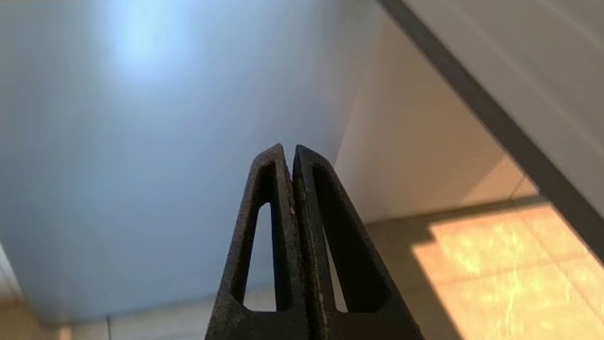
Q1. Distance of the surface at (474, 317) from the lens (centimetres)?
A1. 132.4 cm

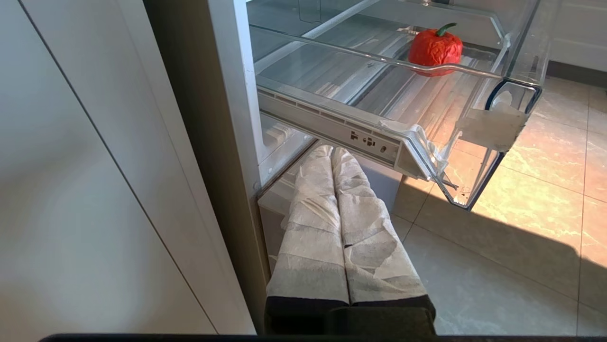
Q2. Distance of the surface at (193, 79) from the lens (centimetres)?
A2. 28.1 cm

